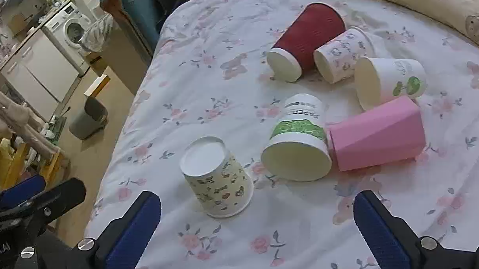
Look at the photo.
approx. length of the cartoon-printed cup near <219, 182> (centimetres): 9.2
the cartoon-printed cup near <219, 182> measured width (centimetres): 5.5
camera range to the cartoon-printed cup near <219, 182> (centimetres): 22.9
